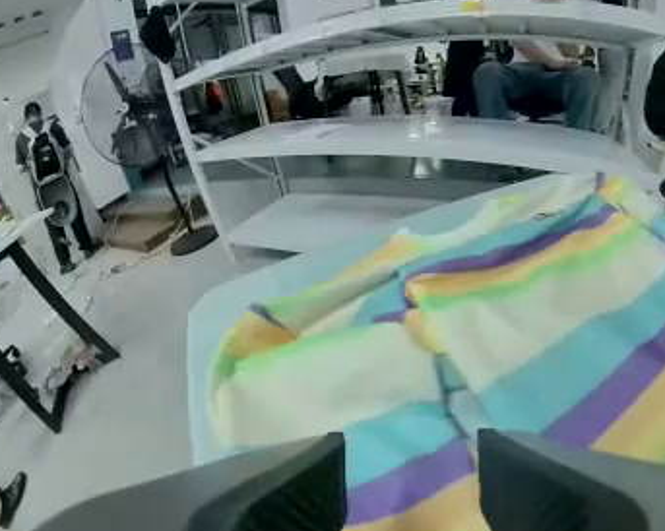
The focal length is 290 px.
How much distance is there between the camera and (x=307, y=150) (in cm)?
109.9

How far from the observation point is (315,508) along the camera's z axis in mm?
84

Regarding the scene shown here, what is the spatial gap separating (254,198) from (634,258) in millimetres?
2330

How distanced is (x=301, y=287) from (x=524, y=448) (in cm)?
24.7

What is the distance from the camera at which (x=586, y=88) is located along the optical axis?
0.839 meters

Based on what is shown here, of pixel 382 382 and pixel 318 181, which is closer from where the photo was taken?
pixel 382 382

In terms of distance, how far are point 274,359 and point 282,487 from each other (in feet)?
0.414

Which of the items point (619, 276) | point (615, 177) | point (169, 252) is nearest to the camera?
point (619, 276)

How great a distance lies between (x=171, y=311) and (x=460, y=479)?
5.716 feet

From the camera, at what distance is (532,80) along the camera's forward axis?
1.089 meters

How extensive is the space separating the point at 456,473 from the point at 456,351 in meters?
0.070

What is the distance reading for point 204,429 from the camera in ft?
0.610

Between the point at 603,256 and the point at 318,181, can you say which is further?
the point at 318,181

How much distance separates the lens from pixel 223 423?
0.185m

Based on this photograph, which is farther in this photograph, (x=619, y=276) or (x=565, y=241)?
(x=565, y=241)

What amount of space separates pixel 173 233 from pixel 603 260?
9.165 ft

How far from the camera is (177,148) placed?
4.366m

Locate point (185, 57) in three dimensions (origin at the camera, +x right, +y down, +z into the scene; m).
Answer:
(-2.470, -3.280, 4.154)

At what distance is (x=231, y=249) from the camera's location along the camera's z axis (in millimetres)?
1771

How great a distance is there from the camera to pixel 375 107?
304.8cm

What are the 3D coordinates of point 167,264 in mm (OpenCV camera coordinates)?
(-1181, -22, 2065)

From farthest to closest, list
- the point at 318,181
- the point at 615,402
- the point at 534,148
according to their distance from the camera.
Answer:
the point at 318,181 → the point at 534,148 → the point at 615,402

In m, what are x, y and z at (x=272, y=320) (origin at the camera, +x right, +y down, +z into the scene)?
(-0.045, 0.040, 0.215)
